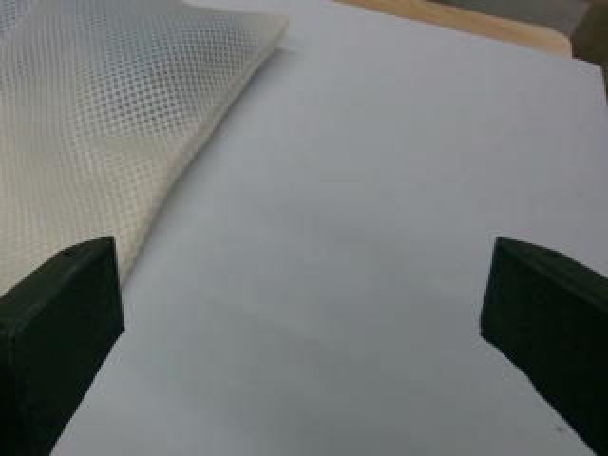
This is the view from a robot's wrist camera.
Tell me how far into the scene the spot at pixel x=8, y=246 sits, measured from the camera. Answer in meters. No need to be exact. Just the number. 0.17
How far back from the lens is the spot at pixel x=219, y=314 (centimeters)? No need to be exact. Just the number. 17
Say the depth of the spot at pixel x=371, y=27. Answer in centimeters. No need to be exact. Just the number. 33
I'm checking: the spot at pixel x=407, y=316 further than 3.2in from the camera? Yep.
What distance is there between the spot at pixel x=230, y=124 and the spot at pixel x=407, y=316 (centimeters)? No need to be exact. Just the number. 15
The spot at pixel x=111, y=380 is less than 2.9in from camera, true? Nope.
